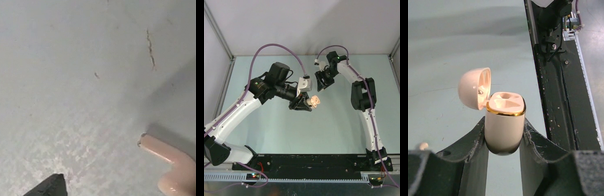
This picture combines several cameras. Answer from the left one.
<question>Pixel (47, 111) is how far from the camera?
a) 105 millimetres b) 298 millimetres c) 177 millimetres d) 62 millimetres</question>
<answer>c</answer>
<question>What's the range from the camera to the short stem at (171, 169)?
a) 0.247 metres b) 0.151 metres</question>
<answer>b</answer>
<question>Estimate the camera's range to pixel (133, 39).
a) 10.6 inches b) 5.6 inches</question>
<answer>b</answer>
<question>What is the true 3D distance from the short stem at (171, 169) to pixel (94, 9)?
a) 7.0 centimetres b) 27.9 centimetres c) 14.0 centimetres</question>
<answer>a</answer>
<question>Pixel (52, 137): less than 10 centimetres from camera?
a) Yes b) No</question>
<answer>b</answer>
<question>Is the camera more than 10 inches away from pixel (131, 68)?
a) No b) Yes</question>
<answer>a</answer>
